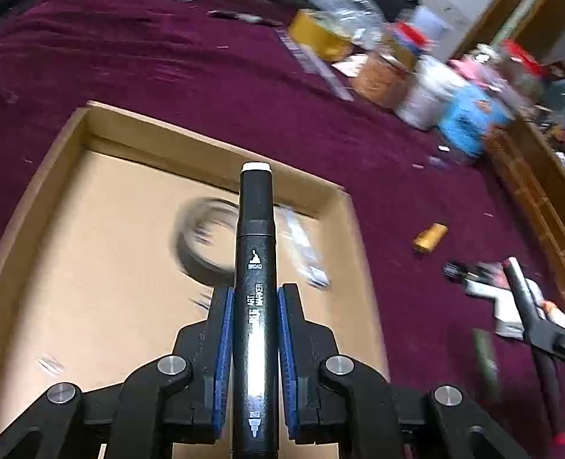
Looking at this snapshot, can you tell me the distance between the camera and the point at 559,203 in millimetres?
930

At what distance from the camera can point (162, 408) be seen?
0.218 ft

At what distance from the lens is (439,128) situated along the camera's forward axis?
56.7 centimetres

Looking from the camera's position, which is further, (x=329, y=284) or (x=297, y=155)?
(x=297, y=155)

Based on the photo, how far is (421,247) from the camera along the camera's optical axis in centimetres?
35.0

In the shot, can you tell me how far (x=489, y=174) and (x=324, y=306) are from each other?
0.52m

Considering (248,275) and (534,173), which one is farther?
(534,173)

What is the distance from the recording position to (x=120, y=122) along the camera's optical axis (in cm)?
21.3

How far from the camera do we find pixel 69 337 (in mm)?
153

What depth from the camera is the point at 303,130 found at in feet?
1.24

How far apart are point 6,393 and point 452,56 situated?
6.560ft

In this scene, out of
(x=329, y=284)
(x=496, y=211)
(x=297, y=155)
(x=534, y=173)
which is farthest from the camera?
(x=534, y=173)

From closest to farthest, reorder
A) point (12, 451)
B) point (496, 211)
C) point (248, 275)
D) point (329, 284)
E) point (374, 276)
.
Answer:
point (12, 451) → point (248, 275) → point (329, 284) → point (374, 276) → point (496, 211)

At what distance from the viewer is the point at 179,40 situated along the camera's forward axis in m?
0.37

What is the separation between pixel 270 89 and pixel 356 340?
299mm

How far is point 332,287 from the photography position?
0.836 ft

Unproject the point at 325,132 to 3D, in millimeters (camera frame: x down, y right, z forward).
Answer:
(-110, 50, 398)

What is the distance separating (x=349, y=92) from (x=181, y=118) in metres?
0.30

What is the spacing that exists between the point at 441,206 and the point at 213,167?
321 mm

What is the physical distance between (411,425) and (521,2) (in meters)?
1.95

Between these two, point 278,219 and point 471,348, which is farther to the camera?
point 471,348

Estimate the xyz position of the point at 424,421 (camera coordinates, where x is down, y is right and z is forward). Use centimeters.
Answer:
(4.4, 3.3, 6.9)

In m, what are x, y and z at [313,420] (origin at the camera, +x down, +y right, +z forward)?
(0.041, 0.007, 0.069)
